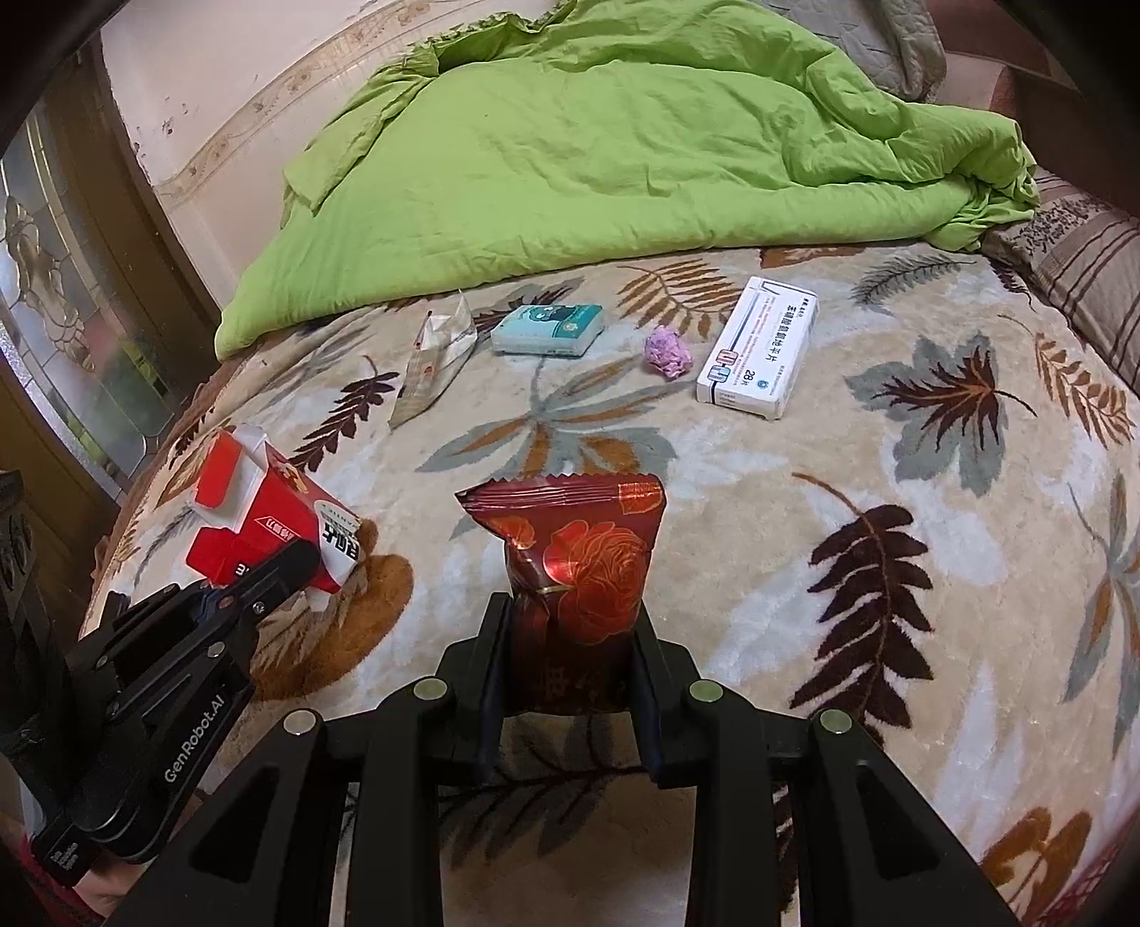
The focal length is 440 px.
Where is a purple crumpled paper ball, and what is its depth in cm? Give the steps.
Location: (666, 353)
Endpoints: (649, 335), (686, 372)
Apparent size = √((686 - 649)² + (372 - 335)²) = 52 px
Real size ≈ 3.2 cm
Distance = focal length × real size / apparent size = 440 × 3.2 / 52 = 27.1 cm
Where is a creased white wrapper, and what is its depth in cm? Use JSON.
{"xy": [434, 364], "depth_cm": 30.8}
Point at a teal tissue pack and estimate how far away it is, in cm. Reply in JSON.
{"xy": [548, 329], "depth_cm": 30.0}
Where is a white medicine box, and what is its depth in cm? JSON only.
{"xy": [759, 349], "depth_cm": 23.2}
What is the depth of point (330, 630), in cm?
20.1
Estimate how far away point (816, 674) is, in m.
0.129
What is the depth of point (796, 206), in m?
0.329
